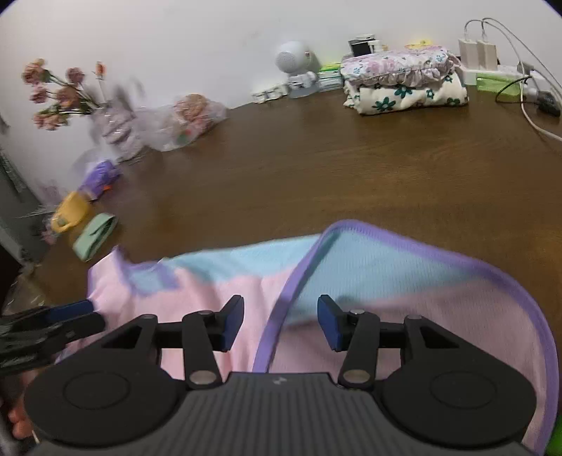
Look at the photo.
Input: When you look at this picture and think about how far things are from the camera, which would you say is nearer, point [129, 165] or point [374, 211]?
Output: point [374, 211]
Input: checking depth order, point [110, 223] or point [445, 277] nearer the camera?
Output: point [445, 277]
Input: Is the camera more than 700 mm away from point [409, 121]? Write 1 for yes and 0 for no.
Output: 0
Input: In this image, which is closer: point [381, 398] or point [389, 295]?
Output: point [381, 398]
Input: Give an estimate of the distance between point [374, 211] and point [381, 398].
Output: 205 mm
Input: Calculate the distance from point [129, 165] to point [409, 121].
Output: 821 mm
